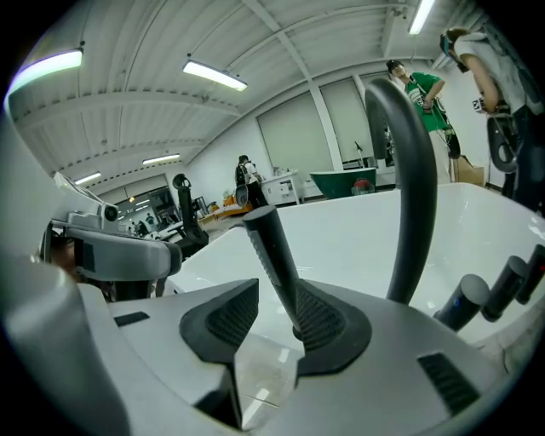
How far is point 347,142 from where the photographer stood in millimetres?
2413

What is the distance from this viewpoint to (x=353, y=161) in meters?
2.56

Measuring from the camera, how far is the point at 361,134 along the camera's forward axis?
219.8 cm

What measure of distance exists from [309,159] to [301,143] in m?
0.45

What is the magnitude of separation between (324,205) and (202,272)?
71.0 cm

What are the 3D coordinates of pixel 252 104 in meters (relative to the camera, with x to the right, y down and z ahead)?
(-0.552, -2.825, 2.617)

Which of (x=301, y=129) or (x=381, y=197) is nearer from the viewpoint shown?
(x=381, y=197)

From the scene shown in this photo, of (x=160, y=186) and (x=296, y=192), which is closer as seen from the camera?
(x=296, y=192)

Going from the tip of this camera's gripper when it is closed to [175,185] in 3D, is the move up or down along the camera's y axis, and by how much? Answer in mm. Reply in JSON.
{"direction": "up", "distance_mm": 357}

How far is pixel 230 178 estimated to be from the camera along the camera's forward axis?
160.77 inches

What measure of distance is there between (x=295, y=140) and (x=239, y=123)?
1.74 meters

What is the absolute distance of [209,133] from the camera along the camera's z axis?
3461mm

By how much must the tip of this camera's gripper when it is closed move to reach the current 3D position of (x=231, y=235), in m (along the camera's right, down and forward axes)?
(-0.238, 0.057, 0.598)

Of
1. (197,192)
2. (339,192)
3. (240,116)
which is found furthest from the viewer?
(197,192)

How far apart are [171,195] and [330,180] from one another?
227.36 inches

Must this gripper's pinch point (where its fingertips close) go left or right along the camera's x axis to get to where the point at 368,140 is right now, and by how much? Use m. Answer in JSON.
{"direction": "right", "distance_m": 2.036}

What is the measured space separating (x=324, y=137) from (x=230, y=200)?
129.29 inches

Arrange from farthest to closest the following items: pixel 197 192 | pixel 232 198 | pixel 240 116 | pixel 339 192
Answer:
pixel 197 192 > pixel 232 198 > pixel 240 116 > pixel 339 192

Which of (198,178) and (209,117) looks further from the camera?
(198,178)

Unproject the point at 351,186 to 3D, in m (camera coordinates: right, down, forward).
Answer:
(1.399, -0.533, 2.109)

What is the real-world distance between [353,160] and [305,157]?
3.755 feet

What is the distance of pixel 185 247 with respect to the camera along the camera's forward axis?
113.8 cm

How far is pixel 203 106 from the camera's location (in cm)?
192.9

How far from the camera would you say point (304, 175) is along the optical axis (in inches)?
123.34

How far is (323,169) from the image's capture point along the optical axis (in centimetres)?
287.5

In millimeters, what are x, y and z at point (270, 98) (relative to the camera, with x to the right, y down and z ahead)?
(-95, -2792, 2412)

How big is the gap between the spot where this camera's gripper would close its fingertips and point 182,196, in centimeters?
139.0
